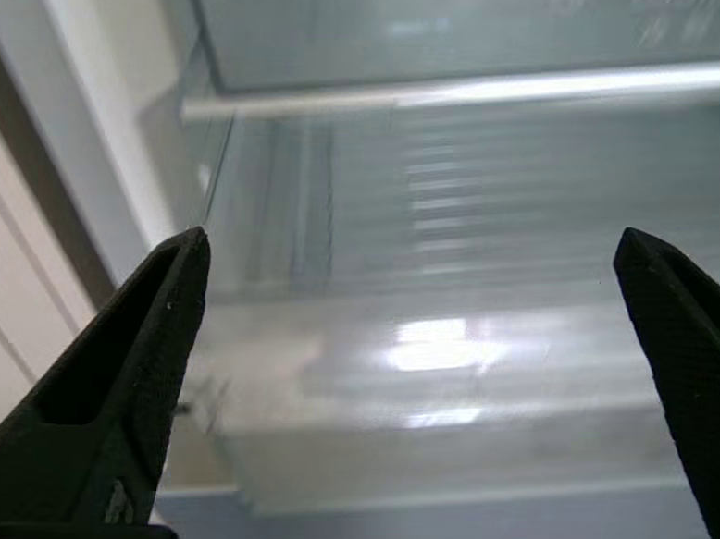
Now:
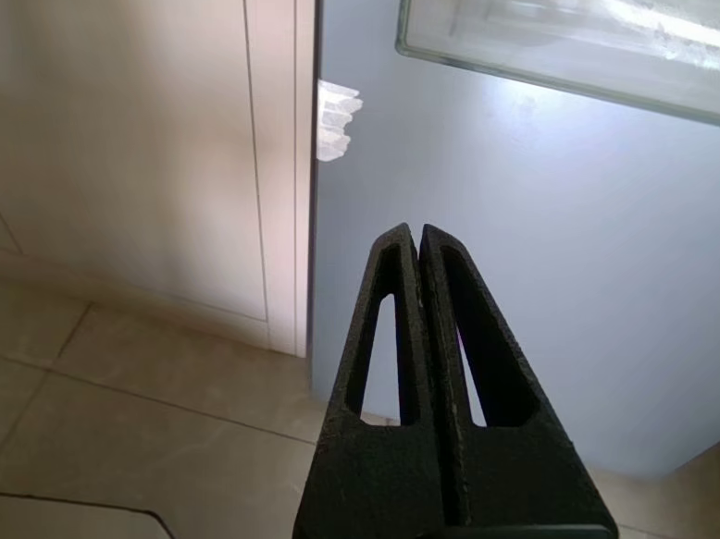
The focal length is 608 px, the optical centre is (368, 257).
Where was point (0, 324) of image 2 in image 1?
out of view
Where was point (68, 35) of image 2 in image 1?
out of view
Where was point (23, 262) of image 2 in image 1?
out of view
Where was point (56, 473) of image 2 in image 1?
out of view
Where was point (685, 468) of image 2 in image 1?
out of view
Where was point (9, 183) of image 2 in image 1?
out of view
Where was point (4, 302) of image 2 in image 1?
out of view
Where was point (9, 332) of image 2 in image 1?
out of view
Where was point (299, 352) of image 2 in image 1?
out of view
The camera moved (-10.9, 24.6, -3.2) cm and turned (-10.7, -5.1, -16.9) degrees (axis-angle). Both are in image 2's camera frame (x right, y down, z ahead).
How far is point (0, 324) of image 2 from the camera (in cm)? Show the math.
Same point in image 1: out of view, so can't triangulate
Depth ≈ 109.1 cm
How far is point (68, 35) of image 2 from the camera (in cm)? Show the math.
Same point in image 1: out of view, so can't triangulate
Depth ≈ 64.9 cm
